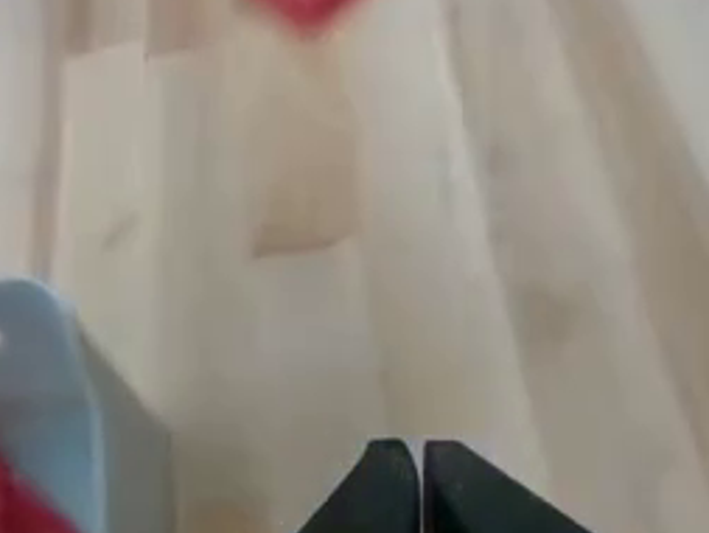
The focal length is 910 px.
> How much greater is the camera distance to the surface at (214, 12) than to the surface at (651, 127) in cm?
9.7 centimeters
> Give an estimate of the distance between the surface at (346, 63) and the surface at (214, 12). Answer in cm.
8.0 centimeters
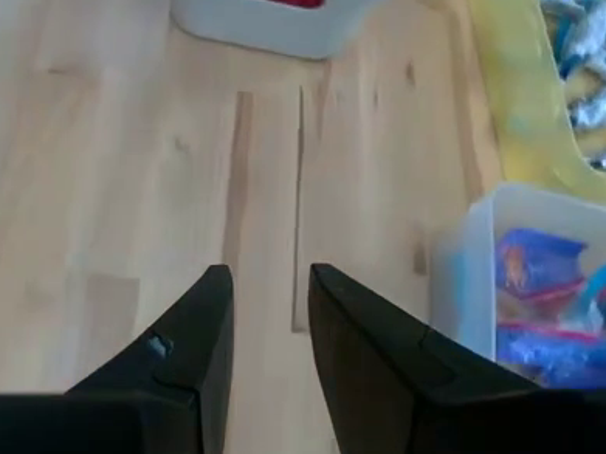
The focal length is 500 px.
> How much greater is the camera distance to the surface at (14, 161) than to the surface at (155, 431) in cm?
23.4 centimeters
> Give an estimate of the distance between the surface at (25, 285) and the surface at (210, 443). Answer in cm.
23.1 centimeters
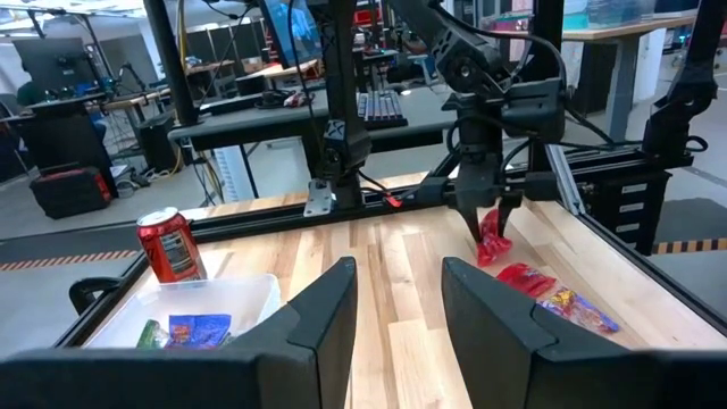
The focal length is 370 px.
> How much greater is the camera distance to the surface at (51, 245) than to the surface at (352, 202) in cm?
227.5 centimeters
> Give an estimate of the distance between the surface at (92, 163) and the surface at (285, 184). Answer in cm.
210.1 centimeters
